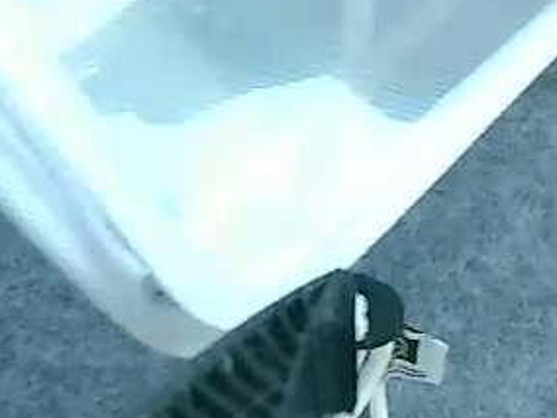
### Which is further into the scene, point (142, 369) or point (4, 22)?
point (142, 369)

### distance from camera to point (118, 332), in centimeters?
29.6 cm

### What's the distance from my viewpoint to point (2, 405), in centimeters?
29.7 cm

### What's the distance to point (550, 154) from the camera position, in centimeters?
28.6 cm

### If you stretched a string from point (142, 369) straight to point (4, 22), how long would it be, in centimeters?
15.0 cm

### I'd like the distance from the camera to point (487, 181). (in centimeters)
28.7 cm

